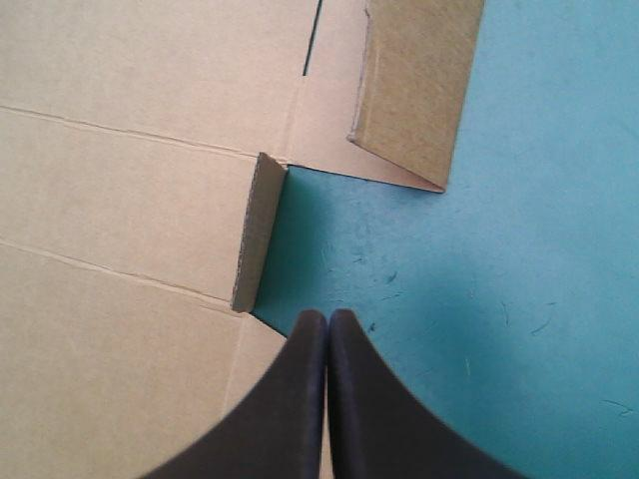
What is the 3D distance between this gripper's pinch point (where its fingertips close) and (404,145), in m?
0.16

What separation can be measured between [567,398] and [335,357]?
230 millimetres

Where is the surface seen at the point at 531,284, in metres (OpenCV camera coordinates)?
(0.121, 0.039, 0.281)

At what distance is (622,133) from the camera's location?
0.911ft

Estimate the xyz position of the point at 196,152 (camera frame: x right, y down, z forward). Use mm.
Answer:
(-85, -45, 345)

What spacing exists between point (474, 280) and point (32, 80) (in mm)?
358

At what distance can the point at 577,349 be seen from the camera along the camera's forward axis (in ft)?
0.89

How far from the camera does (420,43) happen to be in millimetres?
266

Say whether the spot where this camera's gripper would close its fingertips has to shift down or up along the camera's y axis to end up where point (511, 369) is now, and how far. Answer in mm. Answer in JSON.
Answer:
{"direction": "down", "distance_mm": 54}

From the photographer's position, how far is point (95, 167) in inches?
14.32

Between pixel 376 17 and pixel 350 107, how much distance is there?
0.292 feet

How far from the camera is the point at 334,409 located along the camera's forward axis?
3.65 inches

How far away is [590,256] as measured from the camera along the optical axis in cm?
27.5

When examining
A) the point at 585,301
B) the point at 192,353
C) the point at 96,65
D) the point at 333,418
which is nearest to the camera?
the point at 333,418

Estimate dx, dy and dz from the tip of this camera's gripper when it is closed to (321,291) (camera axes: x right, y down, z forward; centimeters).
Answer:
(0.1, 1.6, 18.9)

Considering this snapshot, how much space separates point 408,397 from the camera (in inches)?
3.19

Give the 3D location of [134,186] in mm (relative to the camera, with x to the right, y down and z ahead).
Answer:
(-132, -22, 354)

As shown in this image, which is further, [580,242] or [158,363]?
[158,363]

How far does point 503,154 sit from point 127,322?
269mm

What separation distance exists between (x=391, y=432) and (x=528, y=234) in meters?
0.24

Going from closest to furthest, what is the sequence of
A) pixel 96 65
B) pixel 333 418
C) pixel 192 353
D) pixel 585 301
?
pixel 333 418 < pixel 585 301 < pixel 192 353 < pixel 96 65

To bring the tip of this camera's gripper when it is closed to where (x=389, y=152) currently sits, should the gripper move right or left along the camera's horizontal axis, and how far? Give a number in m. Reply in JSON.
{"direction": "right", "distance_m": 0.034}

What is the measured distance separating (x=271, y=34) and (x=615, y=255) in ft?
0.83

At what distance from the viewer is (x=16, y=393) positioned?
356 mm

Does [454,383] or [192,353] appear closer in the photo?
[454,383]

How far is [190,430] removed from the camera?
1.052ft

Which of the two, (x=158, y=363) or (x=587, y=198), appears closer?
(x=587, y=198)
